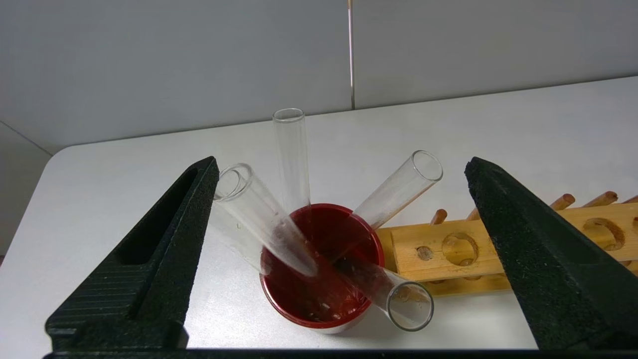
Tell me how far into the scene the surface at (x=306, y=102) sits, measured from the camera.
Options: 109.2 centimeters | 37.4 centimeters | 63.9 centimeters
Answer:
37.4 centimeters
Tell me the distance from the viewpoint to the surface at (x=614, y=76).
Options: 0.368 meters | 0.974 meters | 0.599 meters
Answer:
0.368 meters
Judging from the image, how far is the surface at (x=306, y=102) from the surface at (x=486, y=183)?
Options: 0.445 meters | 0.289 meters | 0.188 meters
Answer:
0.289 meters
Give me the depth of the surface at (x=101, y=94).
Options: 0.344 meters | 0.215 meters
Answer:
0.344 meters
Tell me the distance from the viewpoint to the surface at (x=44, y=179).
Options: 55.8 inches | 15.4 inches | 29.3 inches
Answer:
15.4 inches
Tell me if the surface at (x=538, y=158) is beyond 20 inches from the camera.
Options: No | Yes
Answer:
No
